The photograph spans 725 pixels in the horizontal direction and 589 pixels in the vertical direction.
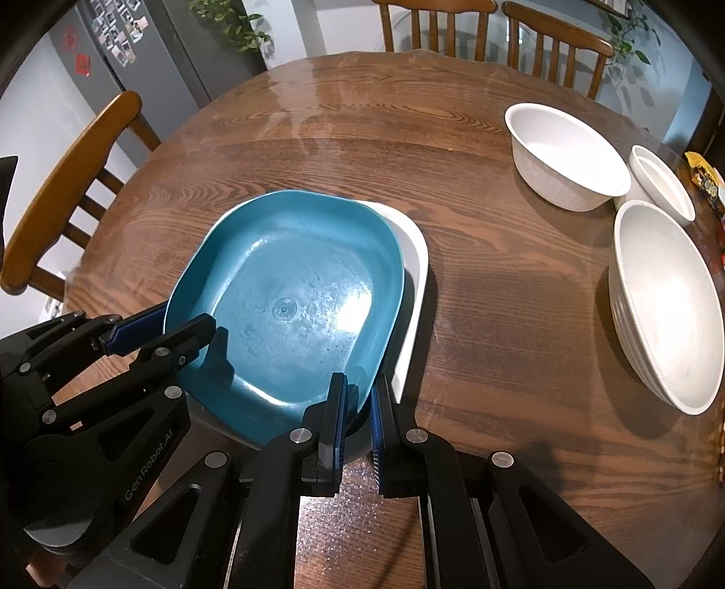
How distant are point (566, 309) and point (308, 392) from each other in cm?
16.3

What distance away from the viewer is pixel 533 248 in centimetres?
16.1

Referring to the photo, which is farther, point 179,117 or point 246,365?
point 179,117

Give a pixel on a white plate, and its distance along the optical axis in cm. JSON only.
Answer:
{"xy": [415, 271], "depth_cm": 13.5}

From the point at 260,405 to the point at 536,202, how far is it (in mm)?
236

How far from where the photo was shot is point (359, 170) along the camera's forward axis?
207 millimetres

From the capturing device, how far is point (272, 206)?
15.6cm

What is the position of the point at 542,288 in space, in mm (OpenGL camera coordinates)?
(116, 13, -150)

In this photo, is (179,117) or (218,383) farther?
(179,117)

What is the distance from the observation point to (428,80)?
0.271 metres

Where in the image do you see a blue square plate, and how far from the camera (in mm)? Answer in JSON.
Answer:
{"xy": [290, 298], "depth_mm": 151}

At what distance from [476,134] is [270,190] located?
0.200 metres

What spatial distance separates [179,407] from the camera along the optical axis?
74 millimetres

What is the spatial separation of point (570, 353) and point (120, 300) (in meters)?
0.368

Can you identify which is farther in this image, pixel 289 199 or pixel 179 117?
pixel 179 117

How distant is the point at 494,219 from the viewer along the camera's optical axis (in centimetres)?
17.3

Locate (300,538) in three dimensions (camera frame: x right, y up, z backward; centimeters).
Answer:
(-3.3, -12.7, -11.4)

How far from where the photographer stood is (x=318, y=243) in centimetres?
15.5

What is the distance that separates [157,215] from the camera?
0.772 feet
